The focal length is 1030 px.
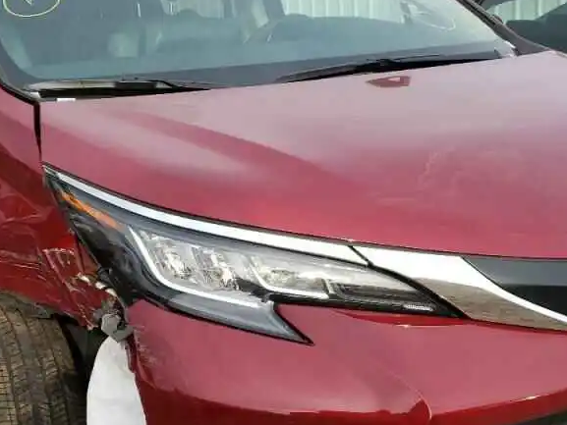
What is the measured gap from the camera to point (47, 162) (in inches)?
77.3

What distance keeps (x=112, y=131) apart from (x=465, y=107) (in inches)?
28.8

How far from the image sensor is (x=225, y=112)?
208 cm

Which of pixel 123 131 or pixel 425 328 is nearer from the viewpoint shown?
pixel 425 328

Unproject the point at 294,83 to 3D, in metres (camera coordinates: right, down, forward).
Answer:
(0.02, -0.29, 2.35)

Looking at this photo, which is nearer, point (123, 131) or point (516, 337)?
point (516, 337)

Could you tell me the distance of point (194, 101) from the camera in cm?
217

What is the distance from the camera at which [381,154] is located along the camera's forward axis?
1.87 meters

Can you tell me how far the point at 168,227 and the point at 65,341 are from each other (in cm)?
53

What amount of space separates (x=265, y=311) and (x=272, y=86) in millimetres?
804

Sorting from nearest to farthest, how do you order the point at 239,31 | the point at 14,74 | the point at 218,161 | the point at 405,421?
the point at 405,421, the point at 218,161, the point at 14,74, the point at 239,31

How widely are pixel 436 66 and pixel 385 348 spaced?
1.20 metres

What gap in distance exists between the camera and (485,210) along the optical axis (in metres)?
1.74

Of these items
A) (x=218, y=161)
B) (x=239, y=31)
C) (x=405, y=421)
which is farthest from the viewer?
(x=239, y=31)

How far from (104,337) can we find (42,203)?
29cm

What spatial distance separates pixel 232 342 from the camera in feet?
5.29

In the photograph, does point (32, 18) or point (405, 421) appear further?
point (32, 18)

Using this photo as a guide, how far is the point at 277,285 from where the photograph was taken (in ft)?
5.44

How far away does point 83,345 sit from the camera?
2.04m

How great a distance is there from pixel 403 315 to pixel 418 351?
73 millimetres

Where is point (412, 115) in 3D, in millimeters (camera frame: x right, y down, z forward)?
(258, -194, 2095)

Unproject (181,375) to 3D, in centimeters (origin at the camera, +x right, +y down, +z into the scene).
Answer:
(-16, 26, 161)

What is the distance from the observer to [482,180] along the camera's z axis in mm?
1810
